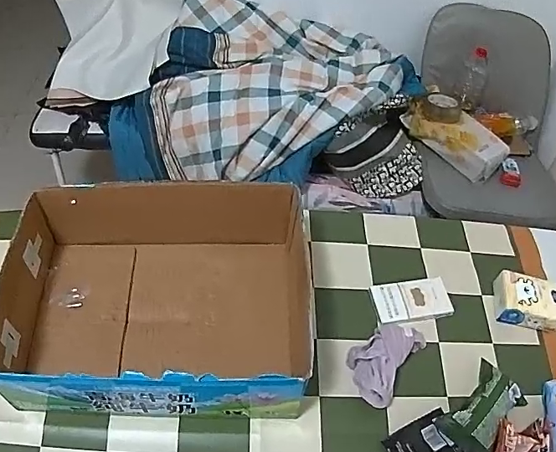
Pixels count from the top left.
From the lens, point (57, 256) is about 65.0 centimetres away.
